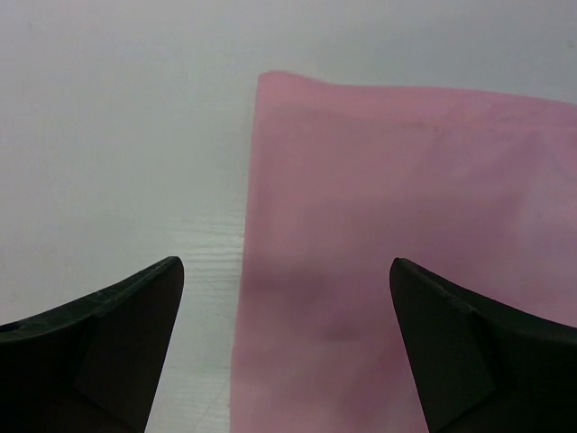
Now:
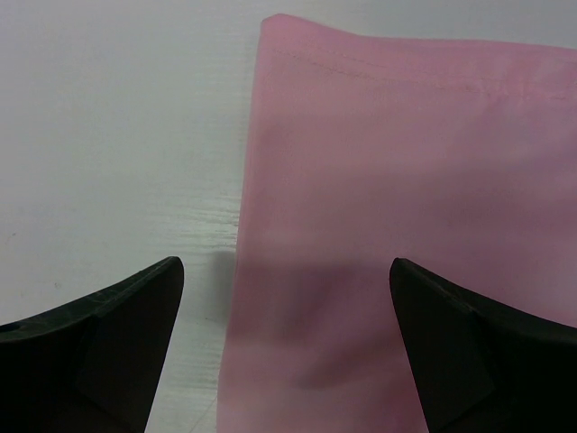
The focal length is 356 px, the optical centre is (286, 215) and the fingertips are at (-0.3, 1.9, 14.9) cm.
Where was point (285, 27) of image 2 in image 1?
[279, 80]
